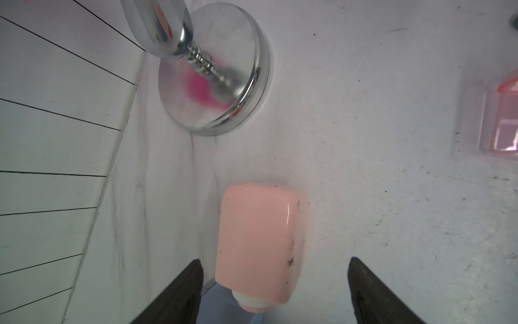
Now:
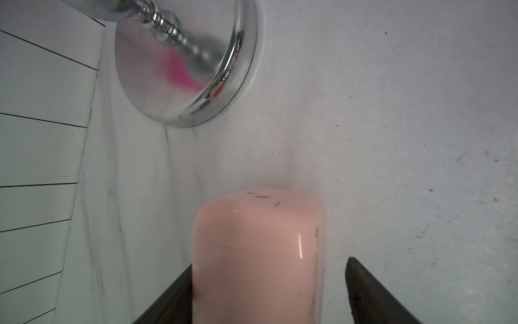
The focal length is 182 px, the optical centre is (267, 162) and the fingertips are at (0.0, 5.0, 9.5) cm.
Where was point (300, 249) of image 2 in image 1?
[288, 211]
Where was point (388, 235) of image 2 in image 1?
[356, 223]
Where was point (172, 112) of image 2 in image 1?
[200, 124]
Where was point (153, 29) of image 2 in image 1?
[194, 64]
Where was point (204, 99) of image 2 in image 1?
[226, 117]
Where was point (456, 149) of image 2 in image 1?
[402, 163]
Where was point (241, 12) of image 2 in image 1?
[259, 54]
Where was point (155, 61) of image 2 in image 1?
[189, 85]
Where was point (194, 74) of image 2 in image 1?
[217, 96]
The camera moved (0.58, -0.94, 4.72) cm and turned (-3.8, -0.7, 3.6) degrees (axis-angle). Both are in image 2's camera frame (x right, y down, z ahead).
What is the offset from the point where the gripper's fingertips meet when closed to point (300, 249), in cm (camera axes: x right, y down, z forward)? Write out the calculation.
Same point in image 1: (288, 211)
Lens distortion: small
With the camera's turn undone = (288, 211) rotated by (3.8, 0.7, -3.6) degrees = (293, 197)
Parallax in y = 197 − 249 = -52 px
Pixels from centre = 197 − 162 = 35 px
Depth = (focal length × move down − pixels from centre × move ahead) / parallax = (182 × (-0.94) − 35 × 4.72) / (-52) = (-171.08 − 165.2) / (-52) = -336.28 / (-52) = 6.5 cm
Right of the camera ≈ 1.2 cm
Down from the camera ≈ 2.9 cm
Offset = (right, down, depth) − fingertips = (1.2, 2.9, 6.5) − (0.0, 5.0, 9.5) = (1.2, -2.1, -3.0) cm
Between the fingers? no
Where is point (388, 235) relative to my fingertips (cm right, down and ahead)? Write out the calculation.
Same point in image 1: (356, 223)
Lens distortion: small
With the camera's turn undone = (356, 223) rotated by (3.8, 0.7, -3.6) degrees = (360, 205)
Parallax in y = 205 − 235 = -30 px
Pixels from centre = 205 − 162 = 43 px
Depth = (focal length × move down − pixels from centre × move ahead) / parallax = (182 × (-0.94) − 43 × 4.72) / (-30) = (-171.08 − 202.96) / (-30) = -374.04 / (-30) = 12.5 cm
Right of the camera ≈ 8.2 cm
Down from the camera ≈ 4.7 cm
Offset = (right, down, depth) − fingertips = (8.2, 4.7, 12.5) − (0.0, 5.0, 9.5) = (8.2, -0.3, 3.0) cm
Between the fingers? no
